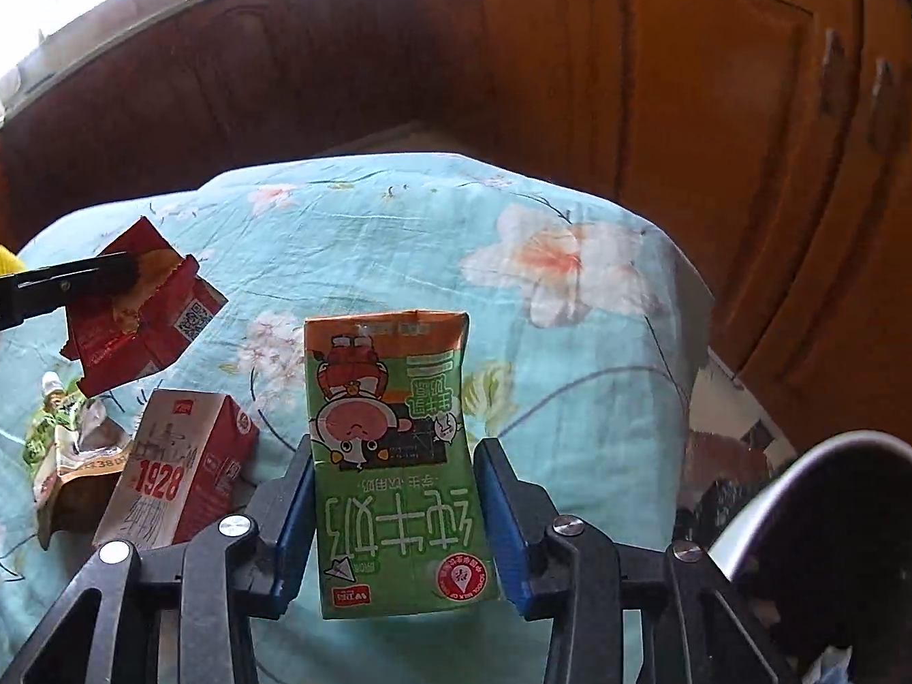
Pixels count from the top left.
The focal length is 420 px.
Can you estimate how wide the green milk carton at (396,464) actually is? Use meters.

The breadth of the green milk carton at (396,464) is about 0.039 meters.

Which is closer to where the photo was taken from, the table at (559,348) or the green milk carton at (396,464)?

In this photo, of the table at (559,348) and the green milk carton at (396,464), the one closer to the camera is the green milk carton.

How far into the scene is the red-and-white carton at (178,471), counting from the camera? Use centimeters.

The range from the camera to the red-and-white carton at (178,471) is 13.9 centimeters.

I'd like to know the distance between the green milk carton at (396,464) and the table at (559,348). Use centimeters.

The vector from the green milk carton at (396,464) to the table at (559,348) has a length of 9.8 centimeters.

